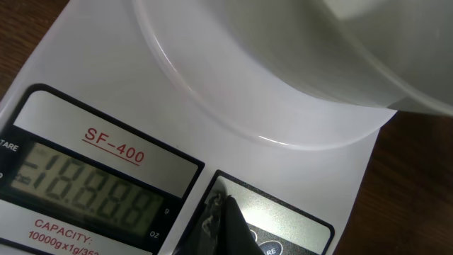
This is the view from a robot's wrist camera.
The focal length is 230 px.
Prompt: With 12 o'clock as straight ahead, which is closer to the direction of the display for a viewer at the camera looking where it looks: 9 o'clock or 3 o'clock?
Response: 9 o'clock.

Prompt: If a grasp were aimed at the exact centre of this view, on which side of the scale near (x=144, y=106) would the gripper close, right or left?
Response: Right.

